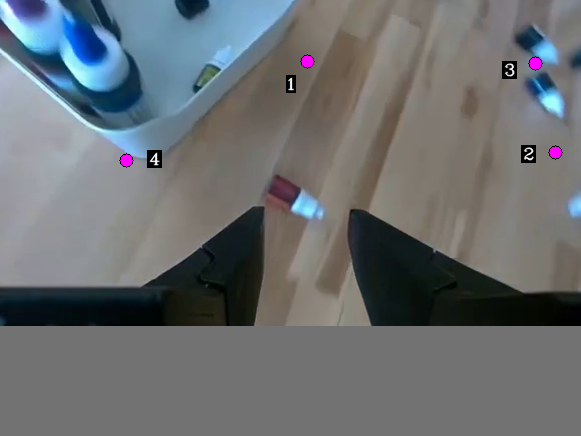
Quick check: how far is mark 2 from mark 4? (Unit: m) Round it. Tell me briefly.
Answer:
~0.41m
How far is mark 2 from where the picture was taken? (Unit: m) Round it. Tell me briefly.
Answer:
0.34m from the camera.
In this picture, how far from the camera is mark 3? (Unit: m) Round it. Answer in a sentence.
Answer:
It's about 0.36m away.
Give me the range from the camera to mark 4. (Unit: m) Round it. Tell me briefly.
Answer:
Looks like 0.25m.
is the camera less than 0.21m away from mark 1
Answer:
No
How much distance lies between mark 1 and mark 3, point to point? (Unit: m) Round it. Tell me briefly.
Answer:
Just about 0.26m.
